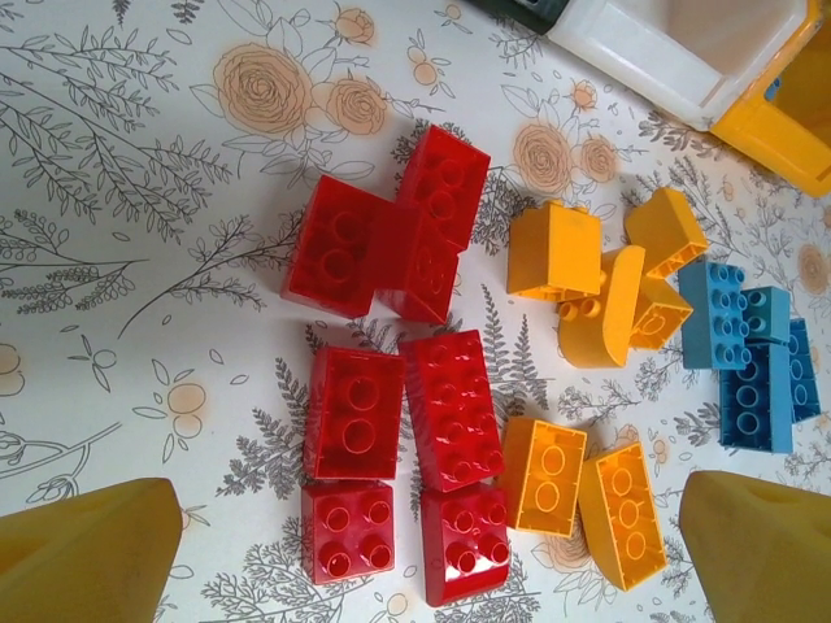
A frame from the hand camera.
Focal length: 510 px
- In a mirror-image copy of this photo, is the longer red lego seen at 448,388 to the right or left of the orange lego seen at 618,513?
= right
- Would cropping away the left half of the photo leave the part of the white container seen at 691,55 in it?
= yes
- If the picture were gradually cropped from its left side, which of the longer red lego seen at 448,388 or the orange lego seen at 618,513 would survive longer?
= the orange lego
- Which of the longer red lego seen at 448,388 or the orange lego seen at 618,513 has the larger y coordinate if y increases upward in the image?
= the longer red lego
- Trimming the image upward from its lower edge, which of the orange lego seen at 618,513 or the longer red lego seen at 448,388 is the first to be trimmed off?
= the orange lego
- Of two statements, 'the white container seen at 691,55 is left of the centre' and 'the white container seen at 691,55 is right of the centre', which is true, the second or the first?
= the second
